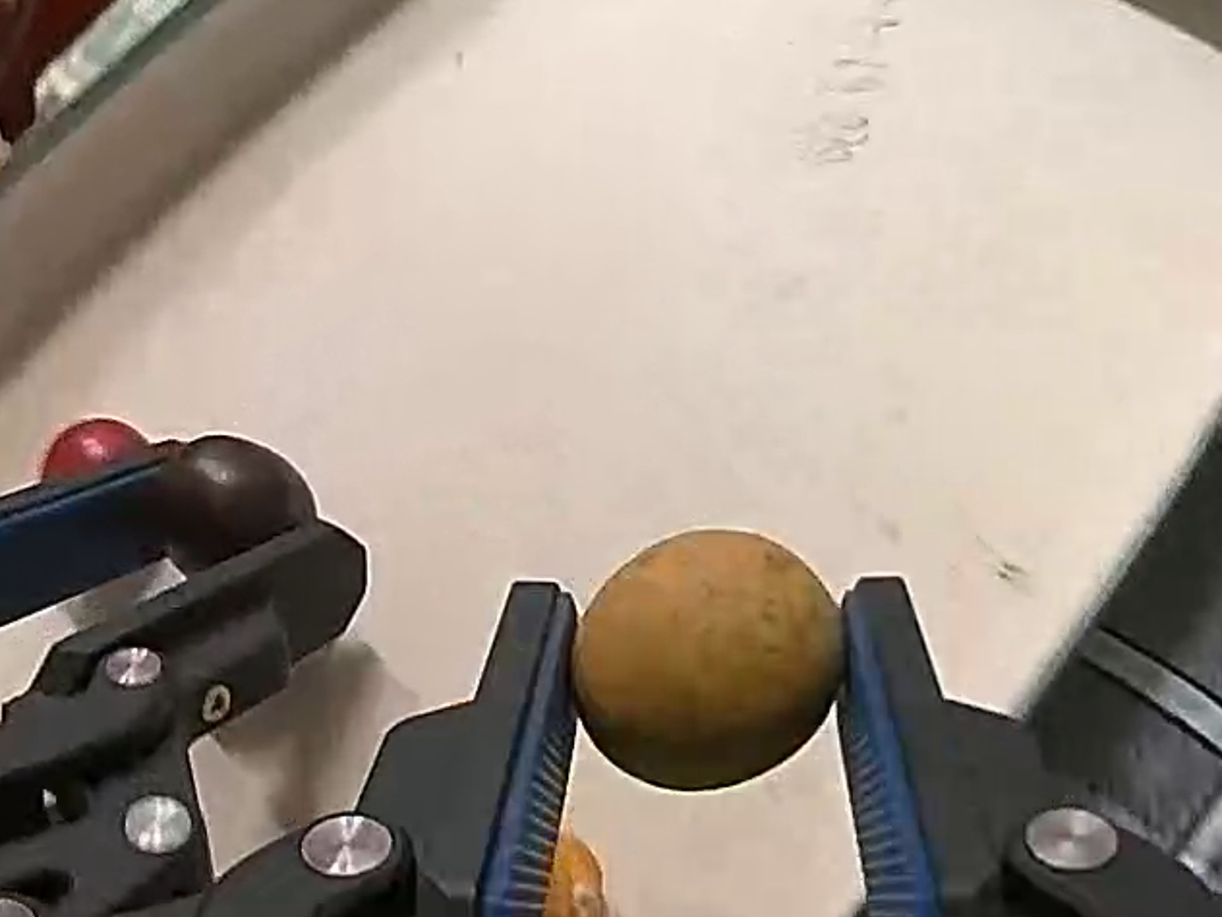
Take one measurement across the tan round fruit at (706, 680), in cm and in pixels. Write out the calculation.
Physical size: about 2.6 cm
Edge pixels: (706, 529), (706, 794)
Size in the image = 794 - 529 = 265 px
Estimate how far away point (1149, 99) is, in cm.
21.5
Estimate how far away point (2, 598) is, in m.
0.148
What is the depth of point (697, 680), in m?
0.106
